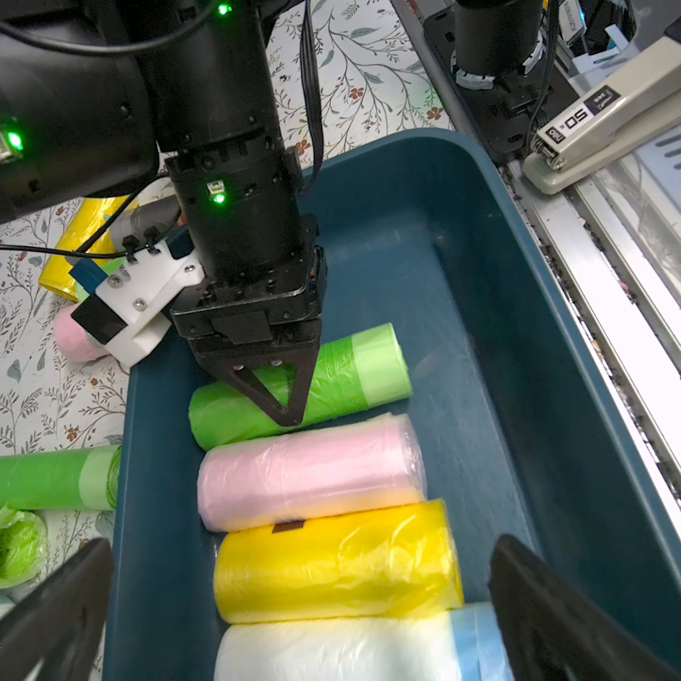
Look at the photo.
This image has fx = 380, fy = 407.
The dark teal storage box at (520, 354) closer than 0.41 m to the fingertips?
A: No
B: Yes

B

